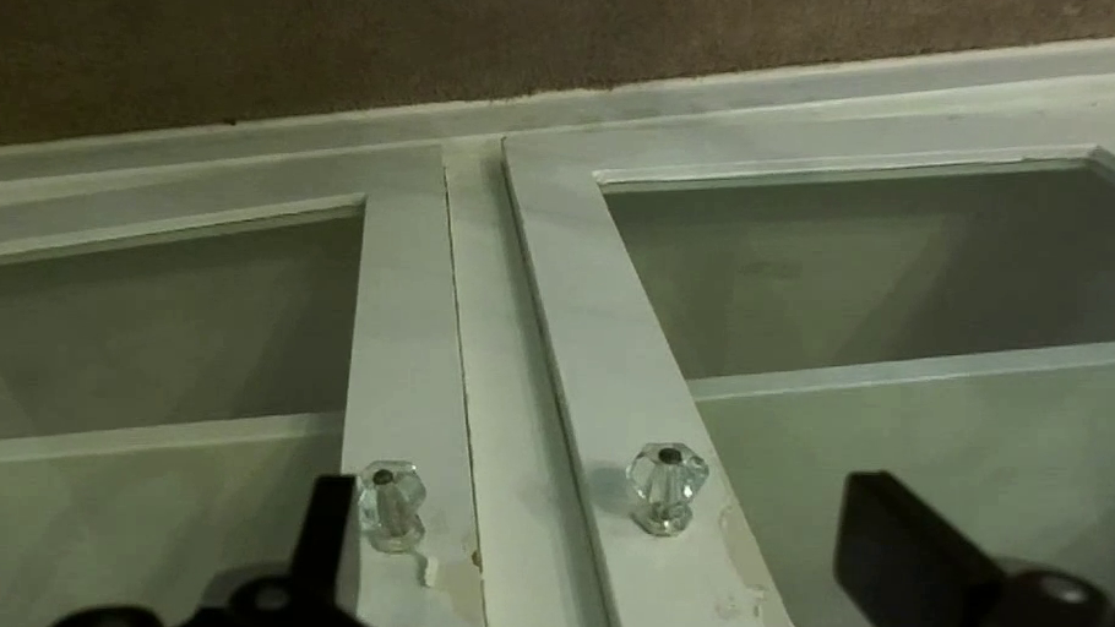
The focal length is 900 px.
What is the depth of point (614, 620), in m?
0.324
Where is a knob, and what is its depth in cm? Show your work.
Location: (668, 485)
Endpoints: (644, 529), (679, 443)
Span in the image = sqrt((679 - 644)^2 + (529 - 443)^2) = 93 px
Real span: about 3.7 cm
Depth = focal length * real span / span in the image = 900 * 3.7 / 93 = 35.8 cm
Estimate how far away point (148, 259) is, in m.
0.709
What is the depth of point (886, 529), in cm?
14.3
